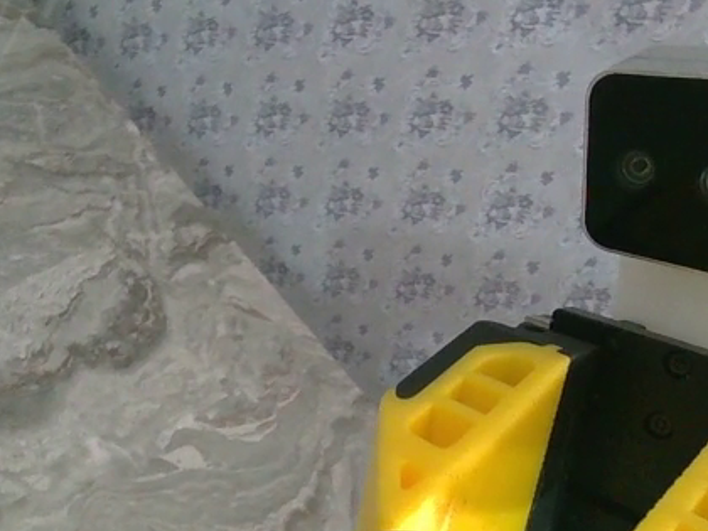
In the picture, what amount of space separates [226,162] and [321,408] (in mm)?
290

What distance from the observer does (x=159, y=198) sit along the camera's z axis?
0.66m

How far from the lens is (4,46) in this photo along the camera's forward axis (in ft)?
2.12

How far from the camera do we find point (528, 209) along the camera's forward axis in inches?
24.02

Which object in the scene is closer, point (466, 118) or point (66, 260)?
point (66, 260)

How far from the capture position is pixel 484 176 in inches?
24.44

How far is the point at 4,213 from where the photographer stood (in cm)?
52.7

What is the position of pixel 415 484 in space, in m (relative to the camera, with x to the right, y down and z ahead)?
(0.011, 0.038, 0.113)

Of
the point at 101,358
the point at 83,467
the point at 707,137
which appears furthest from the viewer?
the point at 101,358

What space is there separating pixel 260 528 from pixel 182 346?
0.545 ft

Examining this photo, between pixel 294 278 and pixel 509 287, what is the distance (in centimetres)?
24.0

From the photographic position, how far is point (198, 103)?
2.409 ft

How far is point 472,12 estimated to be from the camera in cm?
59.2

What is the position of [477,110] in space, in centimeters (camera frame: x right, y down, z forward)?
(11.3, -14.0, 61.0)

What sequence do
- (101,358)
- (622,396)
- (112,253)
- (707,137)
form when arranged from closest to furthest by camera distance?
(707,137) → (622,396) → (101,358) → (112,253)

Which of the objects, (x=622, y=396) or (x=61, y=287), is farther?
(x=61, y=287)

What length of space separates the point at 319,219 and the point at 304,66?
0.501 ft

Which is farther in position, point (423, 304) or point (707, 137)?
point (423, 304)

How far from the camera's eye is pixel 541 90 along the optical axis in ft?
1.92

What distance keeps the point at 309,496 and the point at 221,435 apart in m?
0.10

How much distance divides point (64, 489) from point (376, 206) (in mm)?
388

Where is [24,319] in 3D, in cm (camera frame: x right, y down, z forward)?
(-23.9, 3.9, 48.1)

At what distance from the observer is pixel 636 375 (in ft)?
0.50
